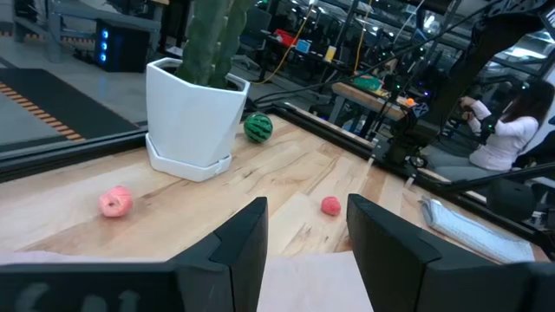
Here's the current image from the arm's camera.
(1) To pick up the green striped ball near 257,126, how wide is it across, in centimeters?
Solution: Something like 5.9 cm.
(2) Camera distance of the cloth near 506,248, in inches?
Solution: It's roughly 20.4 in from the lens.
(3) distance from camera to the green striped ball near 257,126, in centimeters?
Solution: Roughly 57.7 cm from the viewpoint.
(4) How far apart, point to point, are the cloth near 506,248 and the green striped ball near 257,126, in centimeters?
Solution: Estimated: 52.8 cm.
